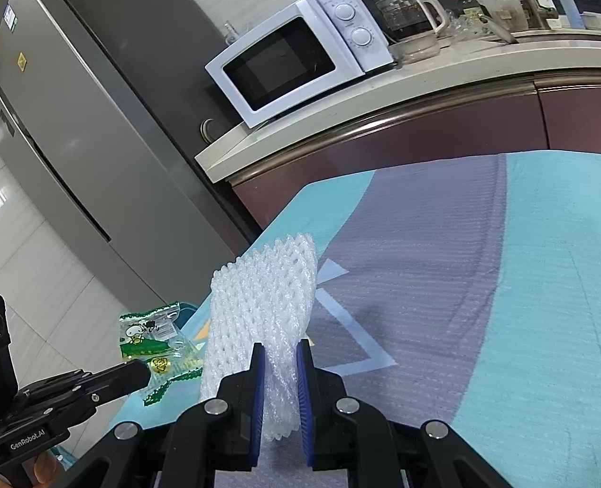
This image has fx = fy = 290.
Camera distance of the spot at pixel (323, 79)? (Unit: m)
The depth of the spot at pixel (323, 79) is 0.639 meters.
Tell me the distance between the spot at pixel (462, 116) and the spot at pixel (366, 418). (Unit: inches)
Taking depth into account, the spot at pixel (462, 116) and the spot at pixel (366, 418) are 20.8 inches apart.
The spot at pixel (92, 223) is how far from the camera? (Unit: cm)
Looking through the camera, the spot at pixel (92, 223) is about 86.4 centimeters away.
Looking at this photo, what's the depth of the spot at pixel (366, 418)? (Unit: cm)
The z-distance from the camera to the spot at pixel (366, 418) is 6.6 centimeters.
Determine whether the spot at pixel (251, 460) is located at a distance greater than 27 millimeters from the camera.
Yes.
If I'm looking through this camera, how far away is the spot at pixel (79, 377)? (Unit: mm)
The estimated depth of the spot at pixel (79, 377) from the camera is 144 millimeters.
